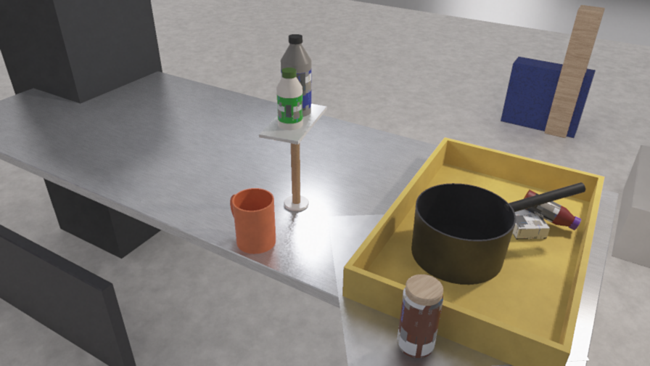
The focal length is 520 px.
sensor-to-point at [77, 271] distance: 150.4 cm.
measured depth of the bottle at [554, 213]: 115.9 cm.
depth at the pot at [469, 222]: 117.8 cm.
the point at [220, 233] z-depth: 117.1 cm.
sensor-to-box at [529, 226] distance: 115.0 cm.
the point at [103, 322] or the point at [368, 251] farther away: The point at [103, 322].
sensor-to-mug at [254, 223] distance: 106.9 cm.
